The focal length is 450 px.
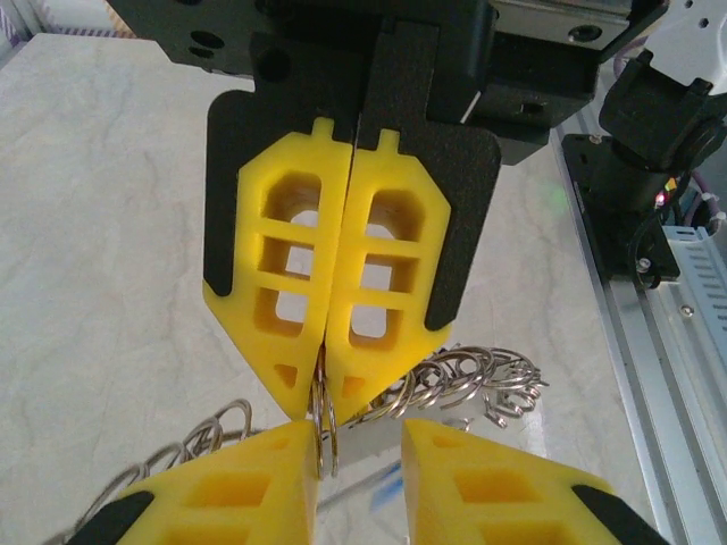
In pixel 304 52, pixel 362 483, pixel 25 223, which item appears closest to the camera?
pixel 304 52

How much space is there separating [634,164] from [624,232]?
65mm

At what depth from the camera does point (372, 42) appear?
80 mm

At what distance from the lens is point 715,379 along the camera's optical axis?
0.347 meters

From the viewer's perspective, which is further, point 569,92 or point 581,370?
point 581,370

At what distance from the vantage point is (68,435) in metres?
0.315

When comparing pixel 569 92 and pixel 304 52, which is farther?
pixel 569 92

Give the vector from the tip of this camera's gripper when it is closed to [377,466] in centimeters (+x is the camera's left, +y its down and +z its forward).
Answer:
(-1.4, 9.8, 21.5)

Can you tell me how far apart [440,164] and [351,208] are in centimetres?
1.8

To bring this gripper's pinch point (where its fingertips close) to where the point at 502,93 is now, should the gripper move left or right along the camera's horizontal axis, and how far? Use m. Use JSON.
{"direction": "right", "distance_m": 0.033}

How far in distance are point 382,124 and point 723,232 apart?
508mm

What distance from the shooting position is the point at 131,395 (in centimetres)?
33.3

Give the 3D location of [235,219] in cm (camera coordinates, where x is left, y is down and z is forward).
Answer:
(2.3, -1.0, 8.3)

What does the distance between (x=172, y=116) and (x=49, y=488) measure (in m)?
0.408

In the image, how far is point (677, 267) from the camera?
0.398 meters

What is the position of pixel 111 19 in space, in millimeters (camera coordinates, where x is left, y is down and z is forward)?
(371, -385, 667)

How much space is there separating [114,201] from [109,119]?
14.3cm

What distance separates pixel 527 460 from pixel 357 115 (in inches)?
2.53

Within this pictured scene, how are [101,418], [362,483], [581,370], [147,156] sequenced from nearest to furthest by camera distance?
1. [362,483]
2. [101,418]
3. [581,370]
4. [147,156]

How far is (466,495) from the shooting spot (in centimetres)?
7.0

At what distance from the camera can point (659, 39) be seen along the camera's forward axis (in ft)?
1.084

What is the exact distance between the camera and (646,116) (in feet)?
1.154

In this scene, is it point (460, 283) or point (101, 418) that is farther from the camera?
point (101, 418)

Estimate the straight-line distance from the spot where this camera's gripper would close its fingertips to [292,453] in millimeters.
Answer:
23

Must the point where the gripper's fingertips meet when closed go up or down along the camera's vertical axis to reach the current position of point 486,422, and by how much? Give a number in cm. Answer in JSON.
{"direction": "down", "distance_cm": 7.4}

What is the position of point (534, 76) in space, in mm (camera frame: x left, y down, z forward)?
(-40, -44, 99)

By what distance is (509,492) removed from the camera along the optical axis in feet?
0.231
